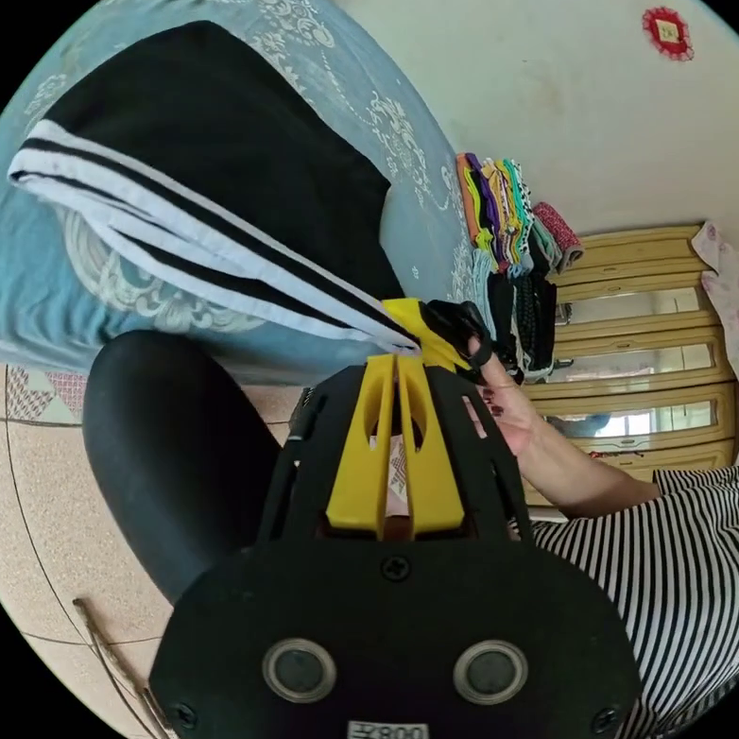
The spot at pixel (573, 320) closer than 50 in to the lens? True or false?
False
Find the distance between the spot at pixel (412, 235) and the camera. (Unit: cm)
Estimated at 58.7 cm.
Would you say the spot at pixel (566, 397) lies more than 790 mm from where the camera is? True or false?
True
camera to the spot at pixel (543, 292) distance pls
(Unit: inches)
Looks like 50.6 in.
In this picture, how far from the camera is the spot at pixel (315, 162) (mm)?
Approximately 284 mm.
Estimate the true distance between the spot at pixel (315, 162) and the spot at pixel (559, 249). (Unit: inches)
Roughly 65.3 in in a straight line.
